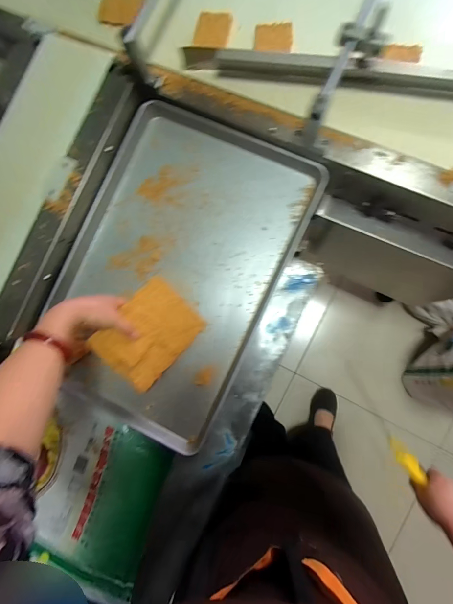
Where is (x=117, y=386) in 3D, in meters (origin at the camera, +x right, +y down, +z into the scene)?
(-0.206, 0.160, 0.563)

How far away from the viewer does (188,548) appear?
21.52 inches

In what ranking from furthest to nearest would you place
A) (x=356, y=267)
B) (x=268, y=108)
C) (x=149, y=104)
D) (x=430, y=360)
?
1. (x=356, y=267)
2. (x=430, y=360)
3. (x=149, y=104)
4. (x=268, y=108)

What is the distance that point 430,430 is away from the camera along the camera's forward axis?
109.3cm

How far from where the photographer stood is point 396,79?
49.4 centimetres

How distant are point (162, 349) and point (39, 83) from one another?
1.937 ft

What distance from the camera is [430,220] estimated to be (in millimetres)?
571

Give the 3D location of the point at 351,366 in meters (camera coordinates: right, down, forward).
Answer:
(0.495, 0.256, 1.174)

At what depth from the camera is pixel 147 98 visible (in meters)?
0.588

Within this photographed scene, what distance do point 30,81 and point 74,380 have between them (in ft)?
1.994

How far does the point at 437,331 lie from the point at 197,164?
39.40 inches

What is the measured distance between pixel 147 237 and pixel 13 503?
18.27 inches

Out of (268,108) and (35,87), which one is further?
(35,87)

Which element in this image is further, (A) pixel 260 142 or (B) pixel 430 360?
(B) pixel 430 360

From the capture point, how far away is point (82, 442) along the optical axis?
1.895ft

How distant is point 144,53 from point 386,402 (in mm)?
1283

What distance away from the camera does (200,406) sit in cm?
57.2

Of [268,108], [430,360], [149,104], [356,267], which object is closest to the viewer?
[268,108]

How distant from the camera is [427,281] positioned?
1055 millimetres

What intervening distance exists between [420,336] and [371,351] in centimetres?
18.2

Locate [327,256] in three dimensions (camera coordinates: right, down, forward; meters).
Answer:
(0.384, -0.173, 1.136)

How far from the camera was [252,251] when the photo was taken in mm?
591
